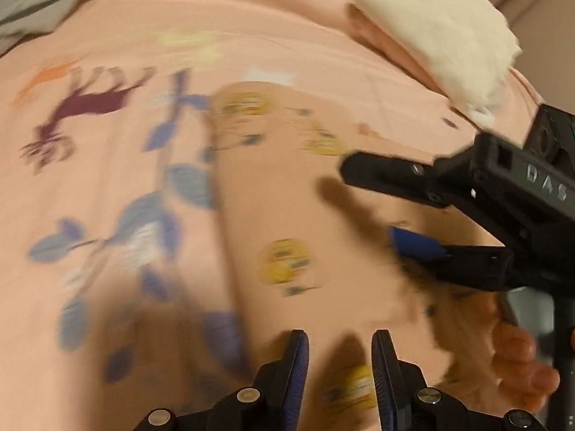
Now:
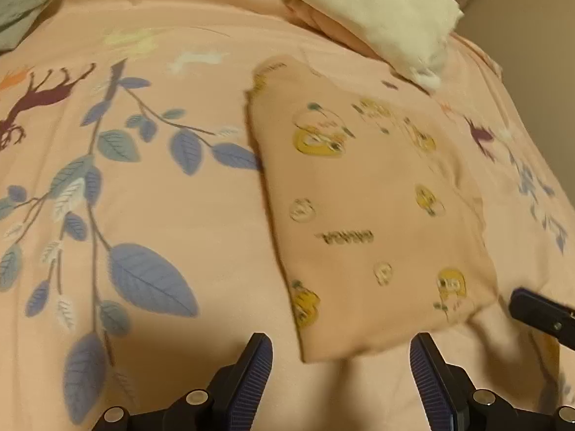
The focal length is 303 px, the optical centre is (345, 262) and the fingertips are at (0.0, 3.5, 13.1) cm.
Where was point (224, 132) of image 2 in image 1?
[306, 179]
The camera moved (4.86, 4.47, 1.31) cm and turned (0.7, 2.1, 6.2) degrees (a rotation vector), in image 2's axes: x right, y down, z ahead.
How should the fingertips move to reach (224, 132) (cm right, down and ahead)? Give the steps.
In image 1: (306, 179)
Lens distortion: too large to triangulate
Depth ≈ 19.8 cm
Right of the camera ≈ -9.0 cm
Down from the camera ≈ -9.6 cm
From the fingertips = (right, down, depth) − fingertips = (-9.0, -9.6, 19.8) − (0.0, 3.5, 13.1) = (-9.0, -13.1, 6.7) cm
Between the fingers? no
